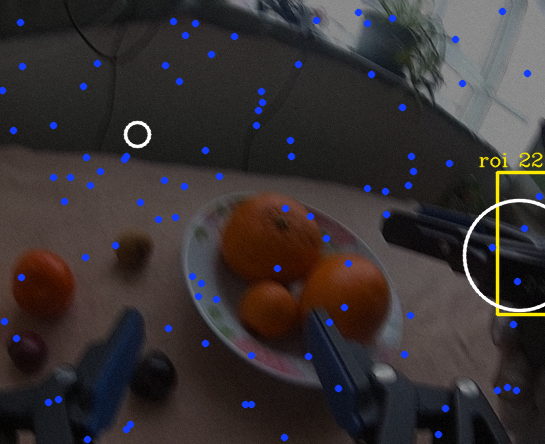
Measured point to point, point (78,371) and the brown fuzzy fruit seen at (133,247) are thirteen centimetres apart.
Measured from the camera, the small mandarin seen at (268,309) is eighteen centimetres away.
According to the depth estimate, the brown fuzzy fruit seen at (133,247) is nineteen centimetres from the camera.
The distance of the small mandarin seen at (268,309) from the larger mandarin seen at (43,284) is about thirteen centimetres.
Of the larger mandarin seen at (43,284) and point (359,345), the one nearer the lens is point (359,345).
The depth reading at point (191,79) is thirty-nine centimetres.
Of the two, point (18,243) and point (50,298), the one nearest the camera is point (50,298).
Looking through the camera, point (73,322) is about fifteen centimetres away.
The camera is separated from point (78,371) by seven centimetres.
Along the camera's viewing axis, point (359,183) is sixty-six centimetres out.
